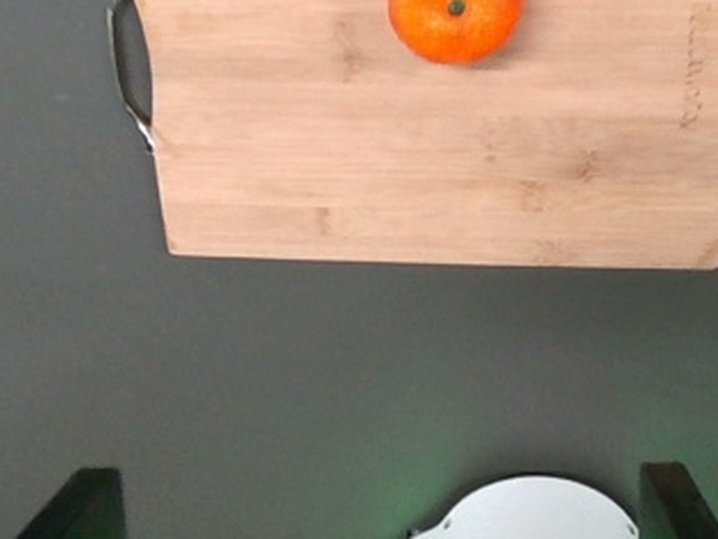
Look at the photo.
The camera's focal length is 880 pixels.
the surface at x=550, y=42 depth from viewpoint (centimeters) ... 45.3
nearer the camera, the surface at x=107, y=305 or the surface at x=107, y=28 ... surface at x=107, y=28
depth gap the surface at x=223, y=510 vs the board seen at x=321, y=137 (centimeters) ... 14.4
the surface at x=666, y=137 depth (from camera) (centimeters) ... 46.7
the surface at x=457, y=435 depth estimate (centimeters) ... 58.7
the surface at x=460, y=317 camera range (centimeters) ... 54.7
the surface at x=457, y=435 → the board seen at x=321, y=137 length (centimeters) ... 22.0
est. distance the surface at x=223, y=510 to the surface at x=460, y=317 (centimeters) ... 23.0
